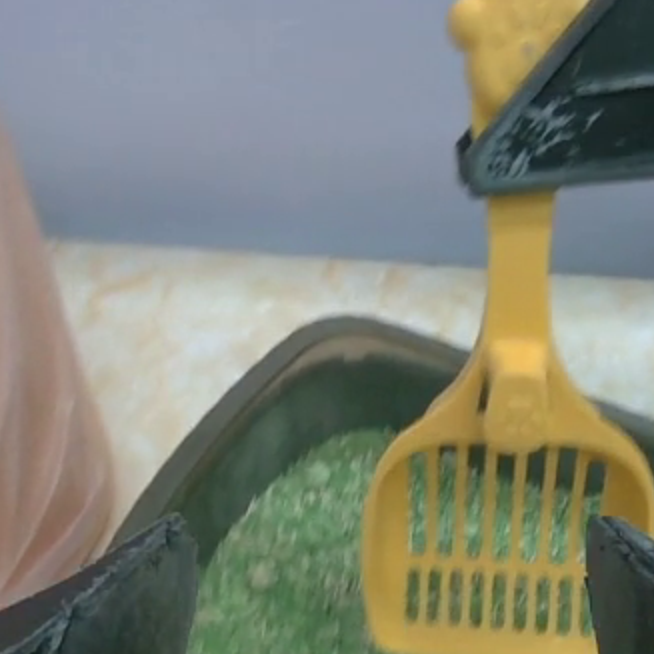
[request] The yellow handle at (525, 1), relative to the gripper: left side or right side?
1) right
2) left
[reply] 1) right
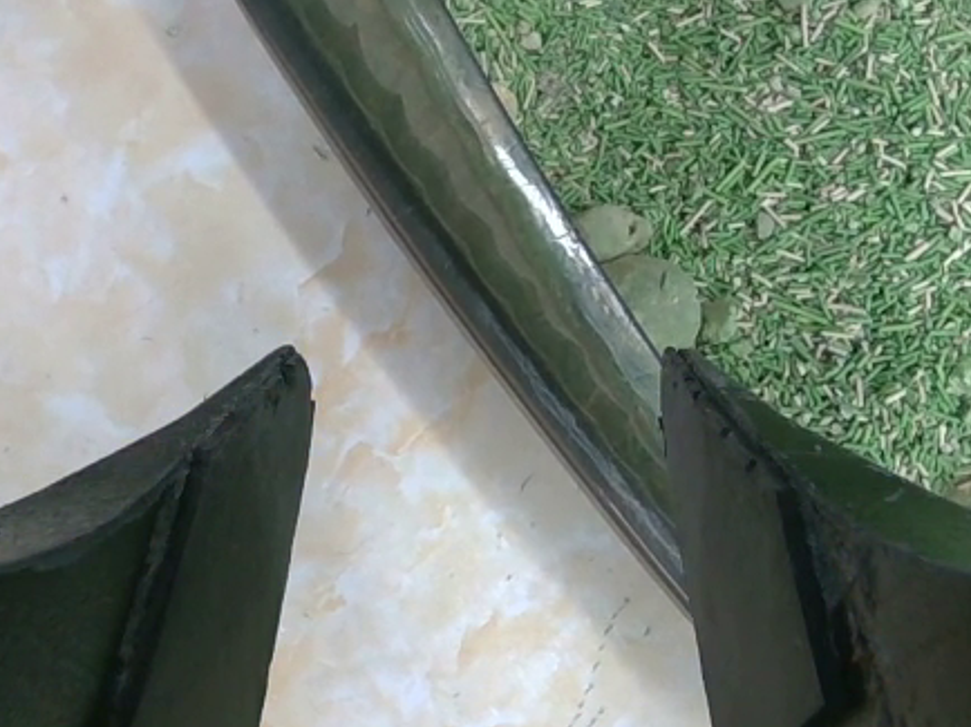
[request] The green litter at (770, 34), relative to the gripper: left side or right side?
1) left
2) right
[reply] 2) right
